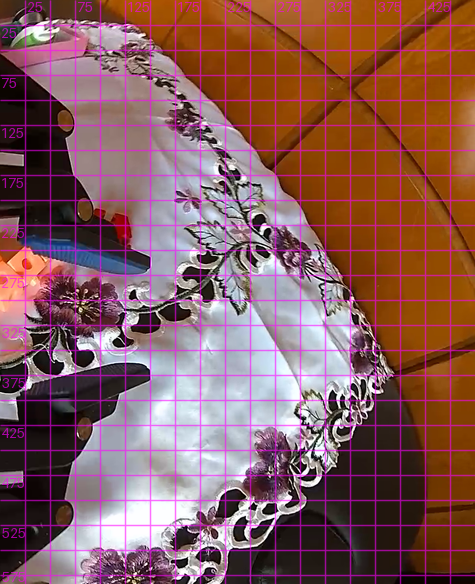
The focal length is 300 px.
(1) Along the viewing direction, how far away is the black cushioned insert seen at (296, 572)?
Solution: 17.4 cm
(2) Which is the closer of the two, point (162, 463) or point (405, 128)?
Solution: point (162, 463)
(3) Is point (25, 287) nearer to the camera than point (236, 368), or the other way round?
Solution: point (25, 287)
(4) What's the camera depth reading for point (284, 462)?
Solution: 21.7 cm
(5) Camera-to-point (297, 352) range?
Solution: 27.6 cm
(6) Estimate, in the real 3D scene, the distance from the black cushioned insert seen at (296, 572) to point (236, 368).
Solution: 20.1 cm
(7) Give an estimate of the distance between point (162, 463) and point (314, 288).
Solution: 24.4 cm
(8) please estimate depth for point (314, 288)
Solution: 33.5 cm
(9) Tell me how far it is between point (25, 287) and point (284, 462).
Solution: 23.6 cm
